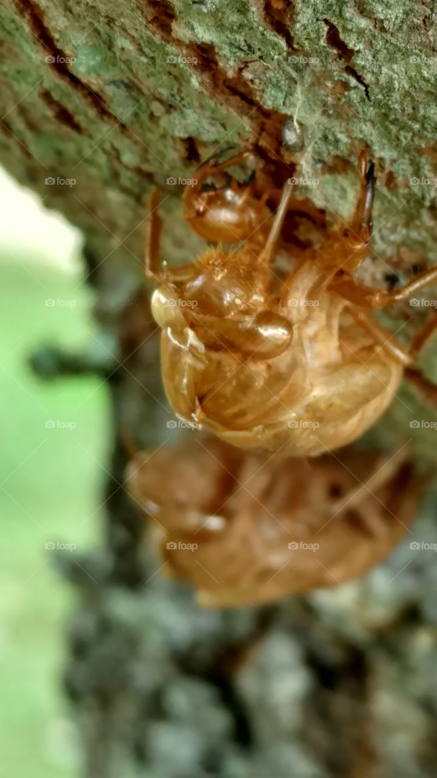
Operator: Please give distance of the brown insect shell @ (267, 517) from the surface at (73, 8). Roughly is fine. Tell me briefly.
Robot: Estimated: 4 cm.
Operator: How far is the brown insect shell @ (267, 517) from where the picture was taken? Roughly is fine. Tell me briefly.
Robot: 8 cm from the camera.
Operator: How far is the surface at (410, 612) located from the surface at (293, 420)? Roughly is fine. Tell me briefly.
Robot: 3 cm
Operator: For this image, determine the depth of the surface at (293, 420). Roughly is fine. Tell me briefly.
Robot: 6 cm from the camera.
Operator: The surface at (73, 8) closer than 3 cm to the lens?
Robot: no
